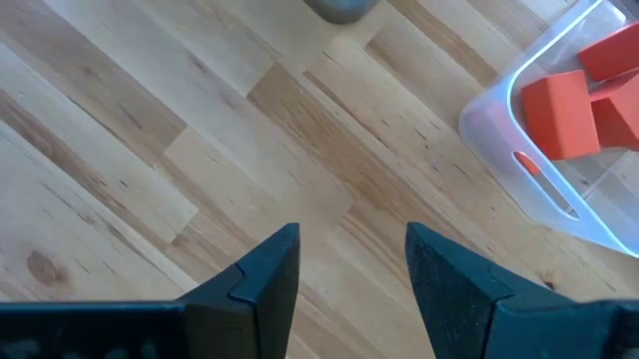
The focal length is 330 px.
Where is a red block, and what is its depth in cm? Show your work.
Location: (615, 98)
Endpoints: (615, 80), (615, 146)
Span in the image = 146 - 80 = 66 px
True span: about 5.0 cm
Depth = focal length * true span / span in the image = 330 * 5.0 / 66 = 25.0 cm
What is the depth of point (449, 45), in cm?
26.6
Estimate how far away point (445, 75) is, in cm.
26.5
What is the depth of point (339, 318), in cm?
25.7
